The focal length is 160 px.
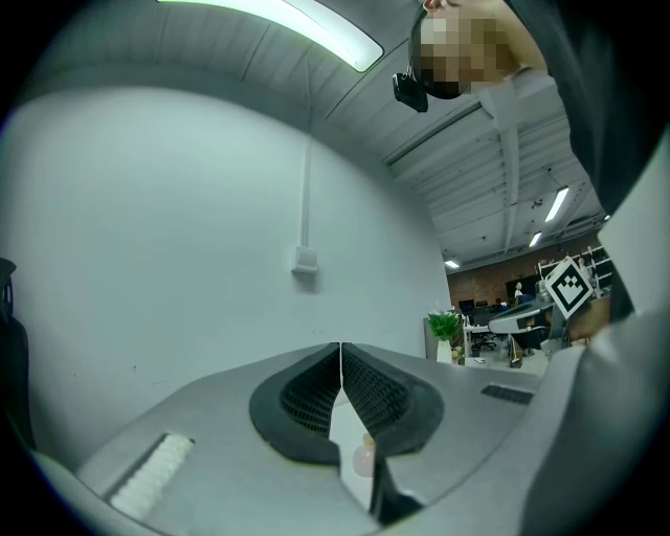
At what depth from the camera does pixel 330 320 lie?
60.5cm

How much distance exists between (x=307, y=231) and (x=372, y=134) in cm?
123.0

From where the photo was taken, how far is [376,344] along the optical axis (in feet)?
2.399

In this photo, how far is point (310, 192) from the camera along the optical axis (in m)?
0.701

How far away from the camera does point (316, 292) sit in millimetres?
600

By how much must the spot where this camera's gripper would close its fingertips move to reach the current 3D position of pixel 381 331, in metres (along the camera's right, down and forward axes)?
(0.221, 0.282, 0.669)

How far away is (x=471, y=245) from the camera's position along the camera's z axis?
3.468 metres

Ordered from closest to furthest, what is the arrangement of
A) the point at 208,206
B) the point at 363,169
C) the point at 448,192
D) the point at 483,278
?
the point at 208,206, the point at 363,169, the point at 448,192, the point at 483,278

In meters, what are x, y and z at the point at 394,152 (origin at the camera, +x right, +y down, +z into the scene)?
(0.559, -1.146, 1.316)

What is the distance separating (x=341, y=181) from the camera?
0.876 metres

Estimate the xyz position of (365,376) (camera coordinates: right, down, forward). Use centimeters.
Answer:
(1.5, 5.8, 7.4)

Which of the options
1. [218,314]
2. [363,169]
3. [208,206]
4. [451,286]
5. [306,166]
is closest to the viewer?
[218,314]

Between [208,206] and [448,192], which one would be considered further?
[448,192]

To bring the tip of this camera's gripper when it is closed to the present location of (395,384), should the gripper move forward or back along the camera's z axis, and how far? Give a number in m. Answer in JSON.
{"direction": "back", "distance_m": 0.055}

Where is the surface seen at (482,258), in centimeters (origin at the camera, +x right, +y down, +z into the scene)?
(455.6, -29.9, 396.6)

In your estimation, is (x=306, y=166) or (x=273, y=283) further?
(x=306, y=166)

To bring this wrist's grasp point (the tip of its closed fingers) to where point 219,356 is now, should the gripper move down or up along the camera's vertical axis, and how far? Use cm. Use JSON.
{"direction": "down", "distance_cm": 19.6}

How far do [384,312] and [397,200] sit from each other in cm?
103.5

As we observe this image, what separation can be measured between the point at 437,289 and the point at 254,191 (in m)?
1.689

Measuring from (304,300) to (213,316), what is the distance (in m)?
0.299

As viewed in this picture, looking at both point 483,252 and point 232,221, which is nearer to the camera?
point 232,221

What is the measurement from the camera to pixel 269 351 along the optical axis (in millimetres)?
438

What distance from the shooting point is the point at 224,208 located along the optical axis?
1.459 ft

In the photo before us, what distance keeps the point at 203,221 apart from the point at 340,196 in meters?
0.665

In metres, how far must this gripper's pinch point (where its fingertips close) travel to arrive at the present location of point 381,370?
0.046

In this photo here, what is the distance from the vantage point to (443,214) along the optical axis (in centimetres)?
232.6

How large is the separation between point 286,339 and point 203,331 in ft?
0.828
